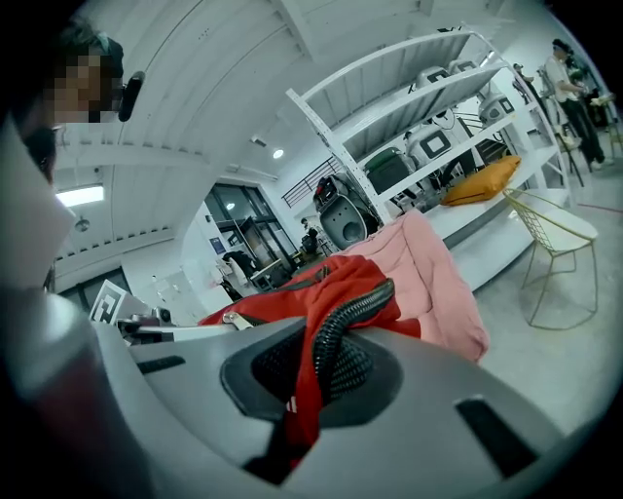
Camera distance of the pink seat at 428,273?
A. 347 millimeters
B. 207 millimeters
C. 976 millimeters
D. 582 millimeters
D. 582 millimeters
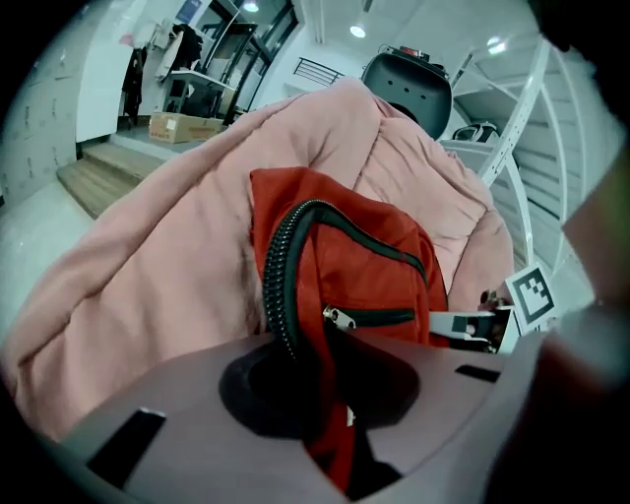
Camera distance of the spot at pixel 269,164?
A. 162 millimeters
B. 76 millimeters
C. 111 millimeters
C. 111 millimeters
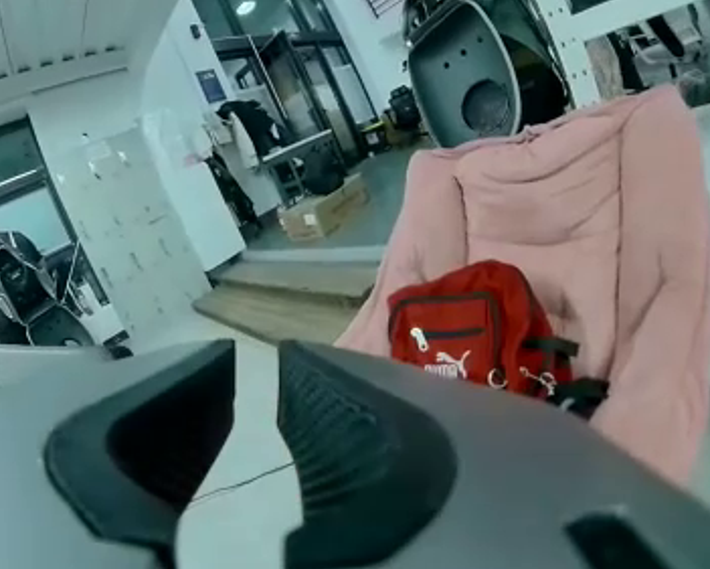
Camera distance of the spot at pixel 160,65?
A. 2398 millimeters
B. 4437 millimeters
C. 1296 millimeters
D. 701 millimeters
A. 2398 millimeters
